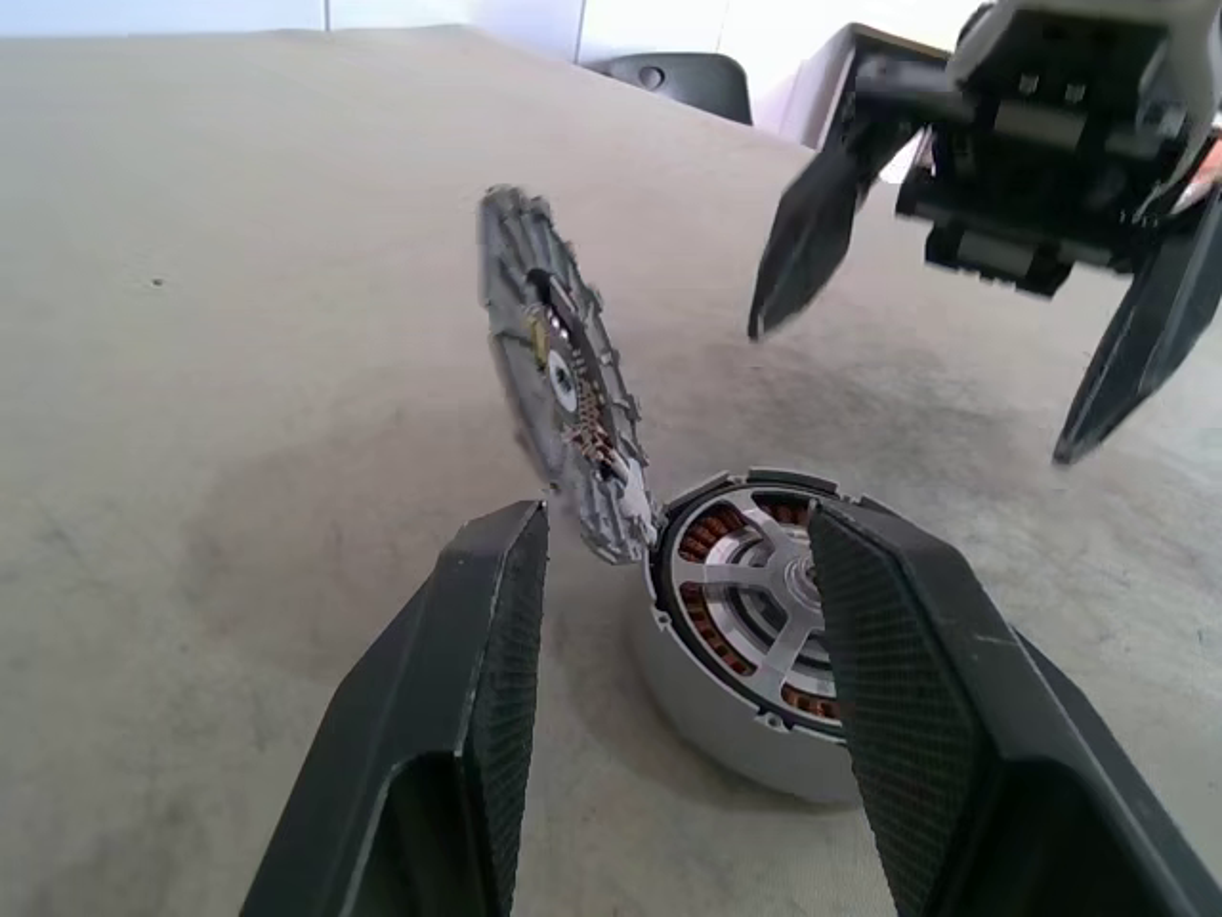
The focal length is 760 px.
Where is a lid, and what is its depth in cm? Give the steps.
Pixel: (558, 362)
Edge pixels: (504, 187), (621, 562)
Size in the image = √((621 − 504)² + (562 − 187)²) = 393 px
True size ≈ 8.0 cm
Distance = focal length × true size / size in the image = 760 × 8.0 / 393 = 15.5 cm
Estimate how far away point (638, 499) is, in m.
0.173
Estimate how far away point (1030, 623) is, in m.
0.225
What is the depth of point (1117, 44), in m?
0.168
